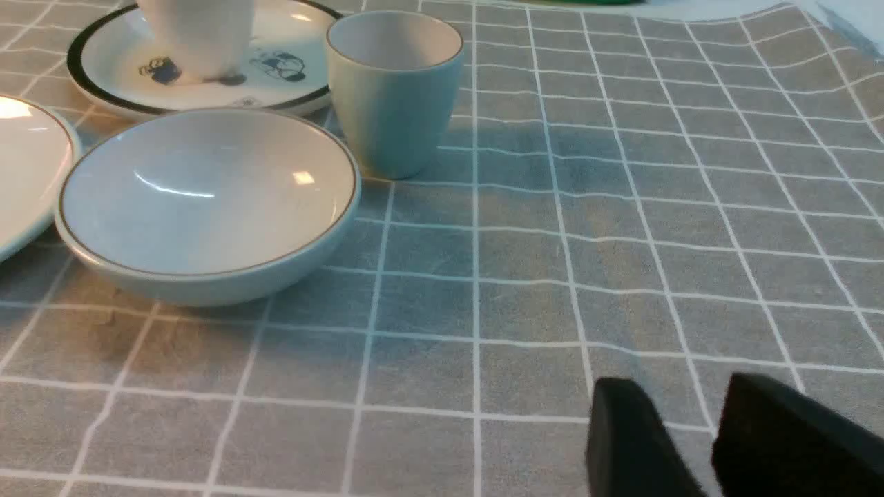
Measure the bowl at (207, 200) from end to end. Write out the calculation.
Physical span ≈ 12.6 cm
Edges: (58, 207), (358, 207)
Span in pixels = 358 − 58 = 300 px
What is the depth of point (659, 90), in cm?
47.8
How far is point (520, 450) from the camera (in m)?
0.249
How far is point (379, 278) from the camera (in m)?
0.311
